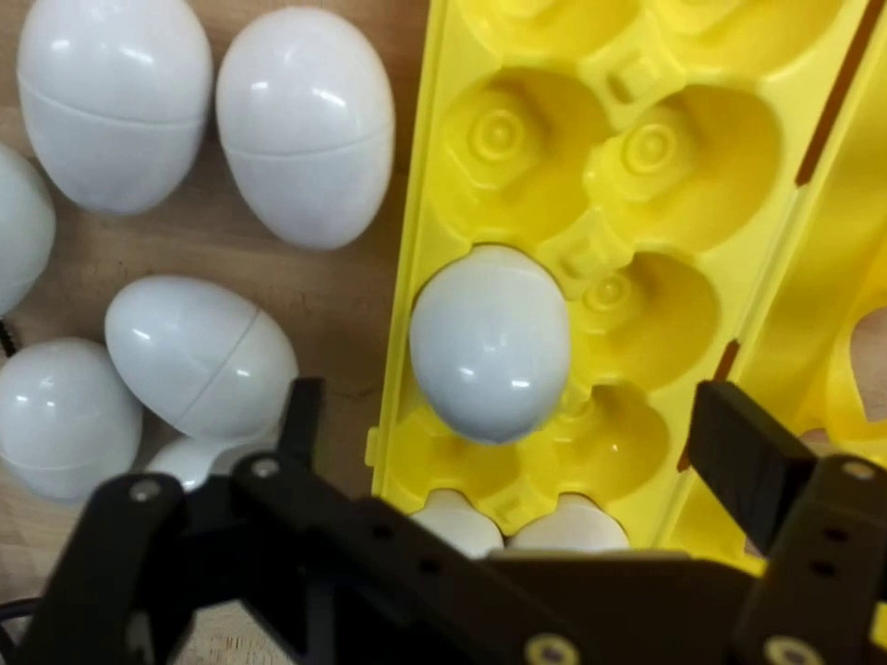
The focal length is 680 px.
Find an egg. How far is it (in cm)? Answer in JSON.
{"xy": [303, 89], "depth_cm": 15.8}
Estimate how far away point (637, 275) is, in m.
0.218
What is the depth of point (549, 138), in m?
0.192
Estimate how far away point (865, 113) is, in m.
0.191
